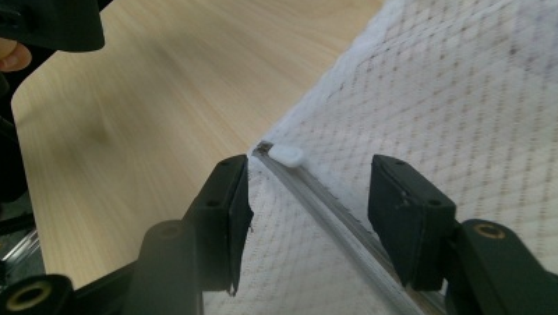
lens-to-zipper seen at 336,208 distance	136 millimetres
lens-to-spot at pixel 359,236 distance	126 millimetres
lens-to-spot at pixel 501,155 distance	114 millimetres
